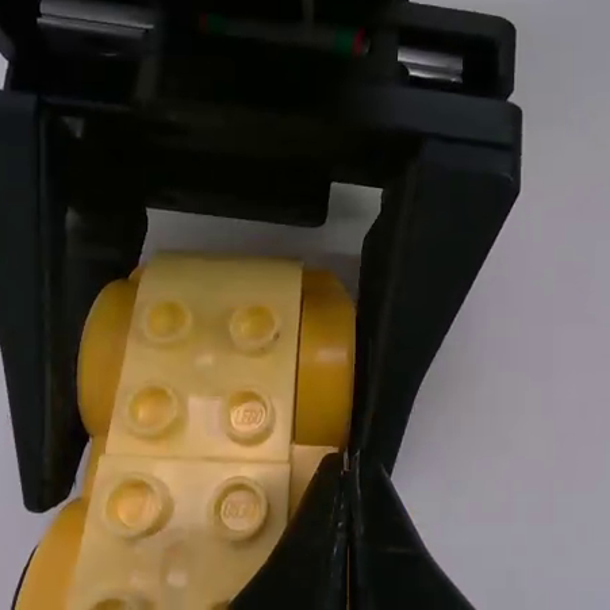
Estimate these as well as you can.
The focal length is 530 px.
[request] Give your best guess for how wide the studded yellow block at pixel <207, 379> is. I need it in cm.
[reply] About 3.1 centimeters.
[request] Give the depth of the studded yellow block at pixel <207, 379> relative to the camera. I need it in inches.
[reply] Approximately 3.7 inches.
